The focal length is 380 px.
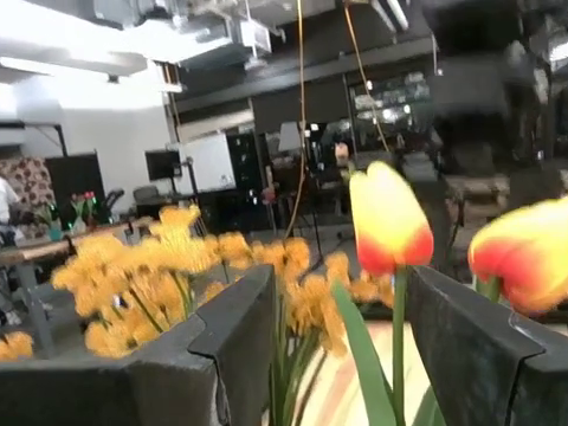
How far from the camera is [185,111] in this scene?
5570 millimetres

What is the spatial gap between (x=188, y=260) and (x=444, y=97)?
185 millimetres

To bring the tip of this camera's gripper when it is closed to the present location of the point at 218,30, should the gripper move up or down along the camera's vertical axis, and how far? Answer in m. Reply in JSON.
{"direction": "up", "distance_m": 2.003}

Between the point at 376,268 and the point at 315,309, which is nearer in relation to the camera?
the point at 376,268

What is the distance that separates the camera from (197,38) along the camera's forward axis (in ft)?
13.939

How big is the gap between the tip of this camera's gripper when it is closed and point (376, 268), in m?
0.052

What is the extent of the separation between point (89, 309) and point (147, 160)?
3921 millimetres

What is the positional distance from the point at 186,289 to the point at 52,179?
429.6 centimetres

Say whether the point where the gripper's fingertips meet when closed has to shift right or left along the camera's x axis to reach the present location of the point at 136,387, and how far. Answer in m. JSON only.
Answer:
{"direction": "left", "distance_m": 0.030}

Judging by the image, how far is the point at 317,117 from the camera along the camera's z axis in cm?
491.0

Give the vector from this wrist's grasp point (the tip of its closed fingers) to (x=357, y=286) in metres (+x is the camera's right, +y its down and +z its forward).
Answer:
(0.033, 0.029, 0.143)

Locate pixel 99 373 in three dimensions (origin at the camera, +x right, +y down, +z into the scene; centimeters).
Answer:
(-1.7, 1.5, 3.6)

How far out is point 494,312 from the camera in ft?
0.234

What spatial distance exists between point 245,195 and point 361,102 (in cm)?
201.1

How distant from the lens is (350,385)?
22.13 inches

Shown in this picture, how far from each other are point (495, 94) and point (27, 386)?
258 mm

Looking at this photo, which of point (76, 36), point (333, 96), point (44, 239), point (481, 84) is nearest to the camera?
point (481, 84)

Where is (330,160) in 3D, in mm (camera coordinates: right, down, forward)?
(595, -663, 4823)

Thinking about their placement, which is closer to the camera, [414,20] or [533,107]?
[533,107]

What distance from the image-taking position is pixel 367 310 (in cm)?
77.3

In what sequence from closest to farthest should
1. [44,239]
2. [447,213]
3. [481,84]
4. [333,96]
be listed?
[481,84] → [447,213] → [44,239] → [333,96]

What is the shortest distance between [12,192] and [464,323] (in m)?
4.252

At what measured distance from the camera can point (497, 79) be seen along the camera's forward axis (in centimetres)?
22.4

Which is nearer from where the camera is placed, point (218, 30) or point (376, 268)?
point (376, 268)

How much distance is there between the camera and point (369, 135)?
4.710 m

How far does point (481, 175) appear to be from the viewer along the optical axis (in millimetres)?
257

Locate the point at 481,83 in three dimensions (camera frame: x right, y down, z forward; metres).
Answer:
(0.121, -0.080, 0.228)
